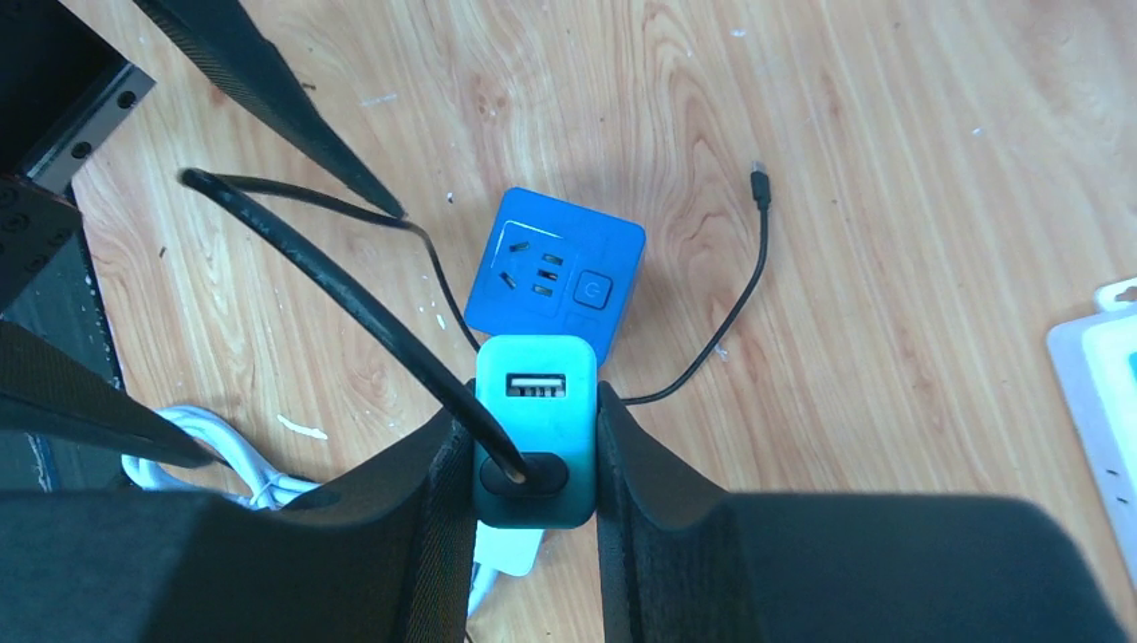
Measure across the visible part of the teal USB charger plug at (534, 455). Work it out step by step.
True span ≈ 3.9 cm
Edges: (534, 335), (534, 528)
Span in pixels = 528 - 335 = 193 px
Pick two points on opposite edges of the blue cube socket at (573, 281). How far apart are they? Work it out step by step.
True span ≈ 6.0 cm
Edges: (483, 254), (629, 299)
Span in pixels = √((629 - 483)² + (299 - 254)²) = 153 px
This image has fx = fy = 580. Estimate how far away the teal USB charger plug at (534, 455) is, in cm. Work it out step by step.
Distance from the camera = focal length · true span / span in pixels = 580 · 3.9 / 193 = 11.7 cm
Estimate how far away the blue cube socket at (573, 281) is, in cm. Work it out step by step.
Distance from the camera = focal length · true span / span in pixels = 580 · 6.0 / 153 = 22.7 cm
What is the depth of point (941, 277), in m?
0.28
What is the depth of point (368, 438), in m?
0.33
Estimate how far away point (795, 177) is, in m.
0.29
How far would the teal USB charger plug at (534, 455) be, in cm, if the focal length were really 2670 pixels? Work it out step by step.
Distance from the camera = focal length · true span / span in pixels = 2670 · 3.9 / 193 = 54.0 cm
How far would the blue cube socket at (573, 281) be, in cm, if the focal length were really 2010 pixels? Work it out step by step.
Distance from the camera = focal length · true span / span in pixels = 2010 · 6.0 / 153 = 78.8 cm
